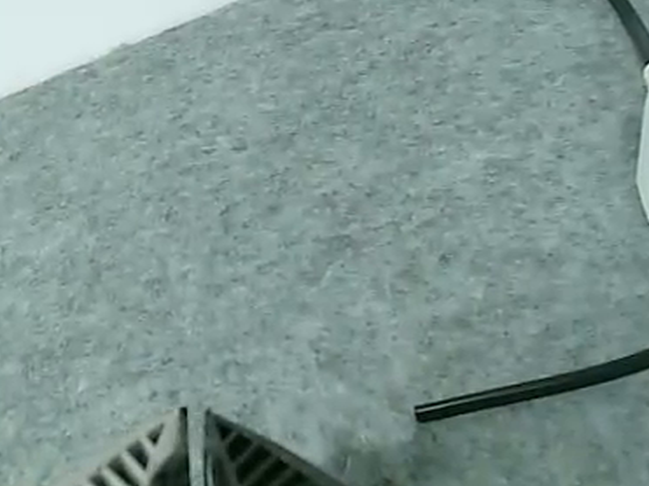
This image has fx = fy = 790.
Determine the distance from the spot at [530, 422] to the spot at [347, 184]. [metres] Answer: Approximately 0.113 m
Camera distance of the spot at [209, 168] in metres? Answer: Approximately 0.312 m
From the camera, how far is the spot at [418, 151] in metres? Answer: Approximately 0.292 m
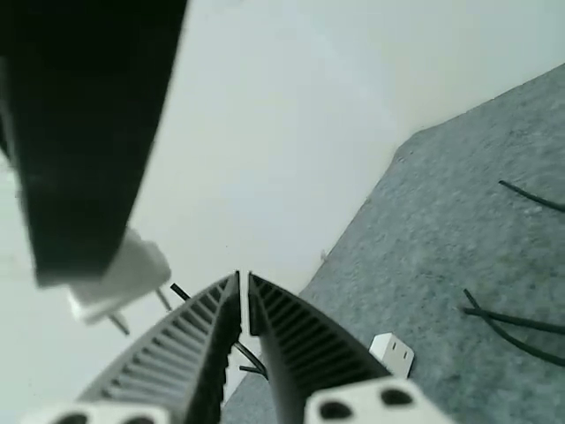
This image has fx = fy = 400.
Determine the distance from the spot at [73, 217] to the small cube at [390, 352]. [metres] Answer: Approximately 0.299 m
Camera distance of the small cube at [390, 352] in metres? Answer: Approximately 0.318 m
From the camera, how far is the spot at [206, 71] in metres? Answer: Approximately 0.597 m
